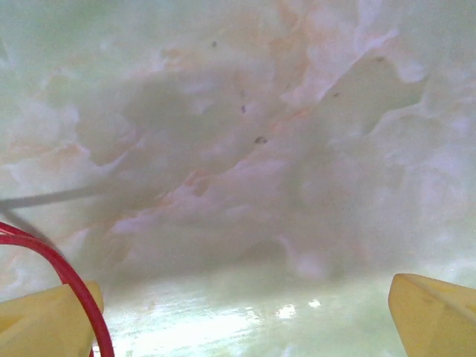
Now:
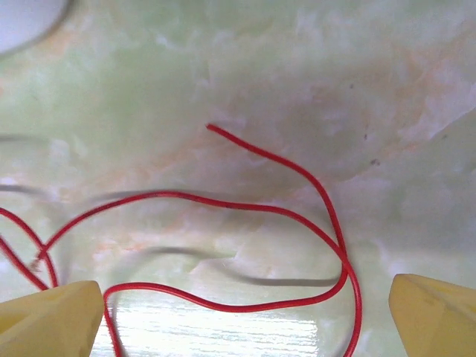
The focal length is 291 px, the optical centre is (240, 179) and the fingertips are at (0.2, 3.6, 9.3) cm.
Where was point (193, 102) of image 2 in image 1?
out of view
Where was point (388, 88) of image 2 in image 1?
[261, 42]
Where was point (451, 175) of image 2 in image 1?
[350, 140]
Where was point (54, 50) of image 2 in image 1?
out of view
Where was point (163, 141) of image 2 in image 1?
out of view
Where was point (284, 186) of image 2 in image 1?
[149, 192]
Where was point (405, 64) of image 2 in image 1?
[276, 7]
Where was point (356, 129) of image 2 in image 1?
[231, 101]
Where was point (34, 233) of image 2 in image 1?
out of view
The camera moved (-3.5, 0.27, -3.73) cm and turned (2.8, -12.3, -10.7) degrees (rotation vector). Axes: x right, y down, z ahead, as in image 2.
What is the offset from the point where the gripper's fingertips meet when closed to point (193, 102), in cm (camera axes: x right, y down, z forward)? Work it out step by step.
Same point in image 1: out of view, so can't triangulate
Estimated depth ≈ 16.1 cm
Right of the camera = (x - centre x) · depth / focal length = (193 - 240) · 16.1 / 291 = -2.6 cm
Down from the camera = (y - centre y) · depth / focal length = (102 - 179) · 16.1 / 291 = -4.3 cm
Offset = (right, down, depth) - fingertips = (-2.6, -4.3, 16.1) - (0.2, 3.6, 9.3) = (-2.8, -7.9, 6.8) cm
If I closed now, would that point be between the fingertips? no
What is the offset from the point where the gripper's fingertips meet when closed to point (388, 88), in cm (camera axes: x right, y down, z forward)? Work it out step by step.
Same point in image 1: (261, 42)
Lens distortion: small
With the camera's turn undone = (261, 42) rotated by (-2.8, 12.3, 10.7) degrees = (349, 65)
Shift in x = 349 - 388 = -39 px
Pixels from centre = 349 - 240 = 109 px
Depth = (focal length · move right - pixels from centre · move ahead) / shift = (291 · (-3.5) - 109 · (-3.73)) / (-39) = (-1018.5 - (-406.57)) / (-39) = -611.93 / (-39) = 15.7 cm
Right of the camera = (x - centre x) · depth / focal length = (388 - 240) · 15.7 / 291 = 8.0 cm
Down from the camera = (y - centre y) · depth / focal length = (88 - 179) · 15.7 / 291 = -4.9 cm
Offset = (right, down, depth) - fingertips = (8.0, -4.9, 15.7) - (0.2, 3.6, 9.3) = (7.8, -8.5, 6.4) cm
If I closed now, would that point be between the fingertips? no
